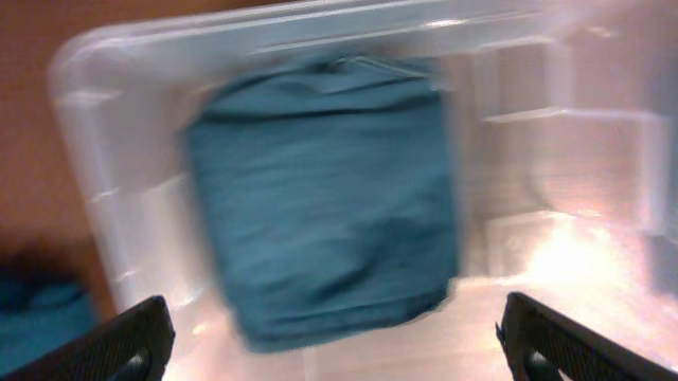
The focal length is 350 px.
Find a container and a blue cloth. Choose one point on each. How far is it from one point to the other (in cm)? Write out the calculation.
Container: at (556, 67), depth: about 32.9 cm
Blue cloth: at (316, 141), depth: about 25.2 cm
Difference across the image: about 24.1 cm
Depth difference = 32.9 - 25.2 = 7.7 cm
Straight-line distance = sqrt(difference across the image^2 + depth difference^2) = sqrt(24.1^2 + 7.7^2) = 25.3 cm
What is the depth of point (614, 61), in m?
0.331
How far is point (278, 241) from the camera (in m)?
0.260
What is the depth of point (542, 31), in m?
0.322
